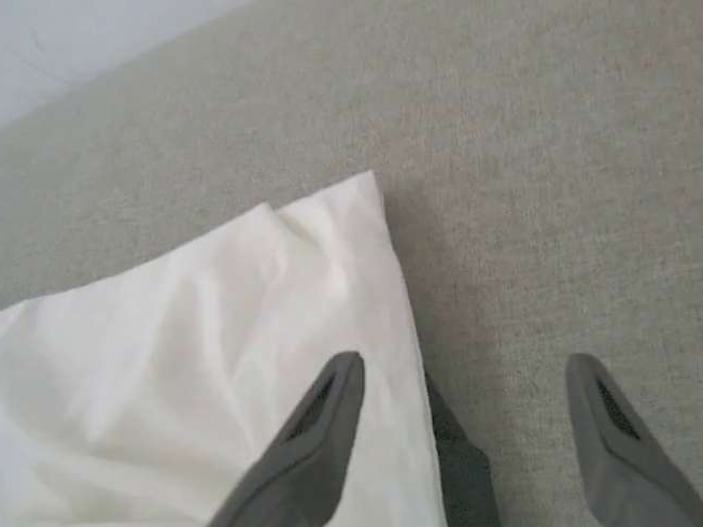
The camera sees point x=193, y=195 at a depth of 0.29 m.
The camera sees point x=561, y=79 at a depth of 0.20 m.
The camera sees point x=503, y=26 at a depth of 0.23 m.
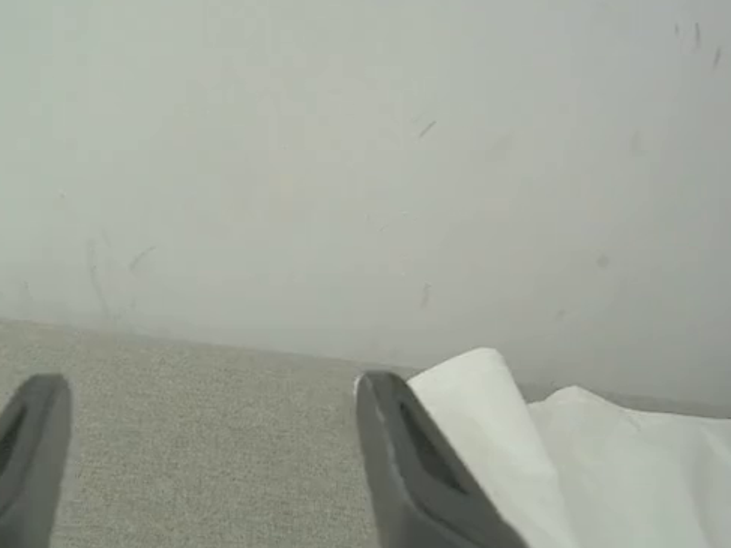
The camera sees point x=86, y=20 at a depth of 0.48 m.
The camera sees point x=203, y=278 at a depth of 0.57 m.
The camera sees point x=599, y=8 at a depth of 0.51 m.
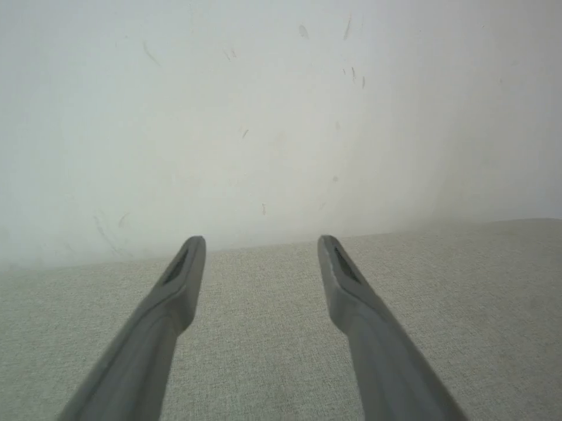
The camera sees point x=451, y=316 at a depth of 0.25 m.
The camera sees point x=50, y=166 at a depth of 0.38 m.
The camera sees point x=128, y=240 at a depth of 0.46 m.
